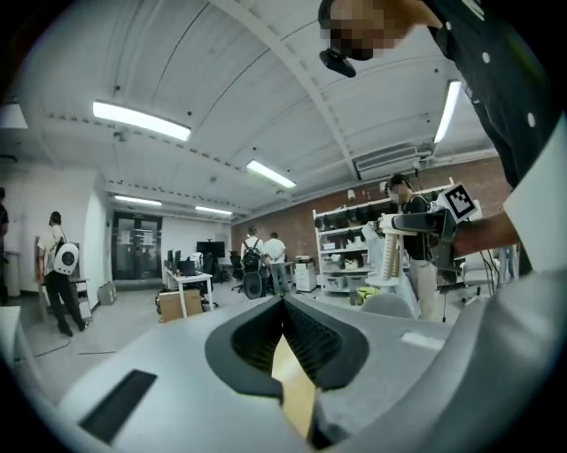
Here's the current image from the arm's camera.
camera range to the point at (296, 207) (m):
4.34
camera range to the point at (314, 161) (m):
2.72
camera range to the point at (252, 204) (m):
5.04
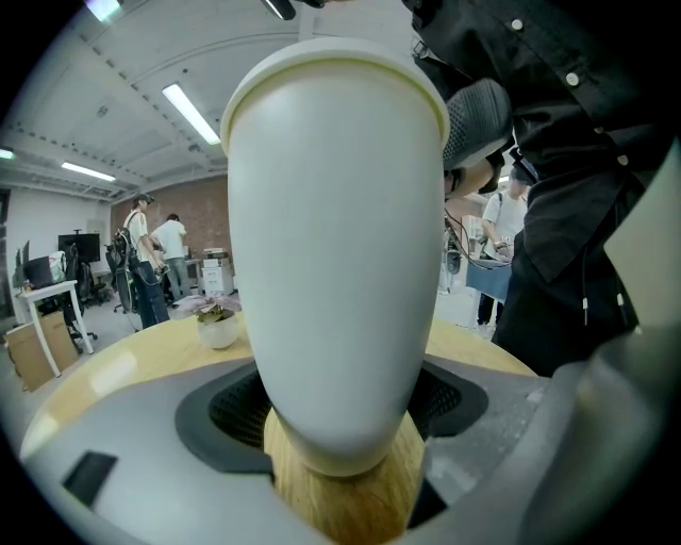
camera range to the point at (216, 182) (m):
2.71
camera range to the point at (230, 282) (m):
2.94
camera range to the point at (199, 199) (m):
2.67
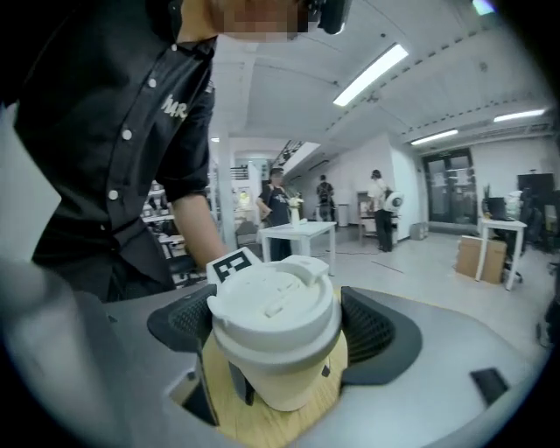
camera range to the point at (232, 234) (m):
2.74
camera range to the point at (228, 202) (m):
2.64
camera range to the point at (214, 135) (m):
2.37
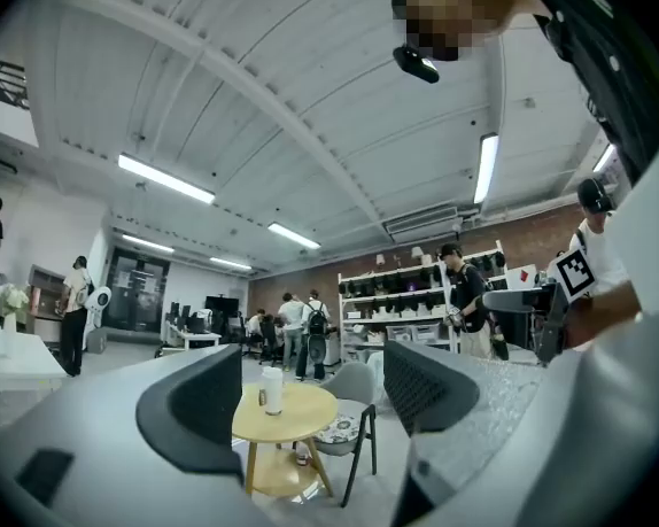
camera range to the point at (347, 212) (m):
3.18
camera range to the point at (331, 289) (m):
4.67
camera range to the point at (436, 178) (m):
2.27
